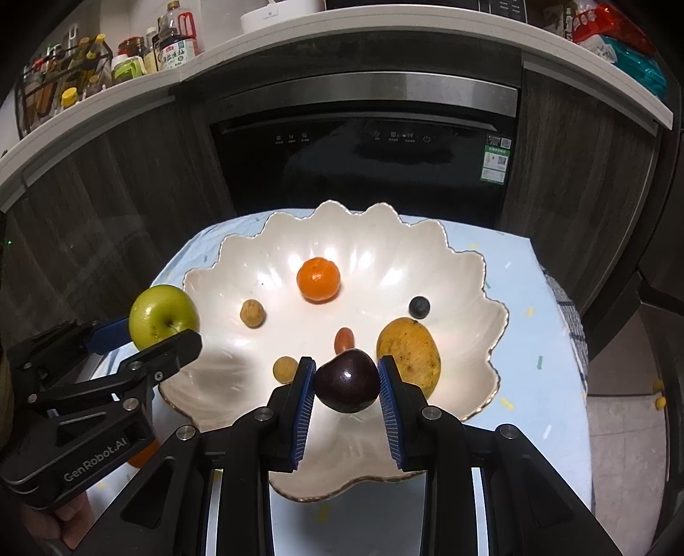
sensor-to-white scalloped bowl located at <239, 265> distance (centimeters): 27.1
the small red fruit located at <343, 338> depth from viewpoint (centimeters): 22.3
3D distance between the dark purple plum located at <347, 380> and the small red fruit located at <343, 338> (centimeters): 12.3
